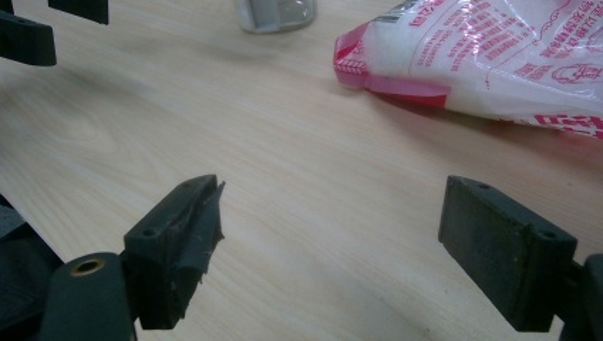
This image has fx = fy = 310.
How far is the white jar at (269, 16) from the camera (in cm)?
28.1
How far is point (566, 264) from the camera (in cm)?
6.3
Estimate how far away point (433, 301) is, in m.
0.125
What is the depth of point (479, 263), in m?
0.080
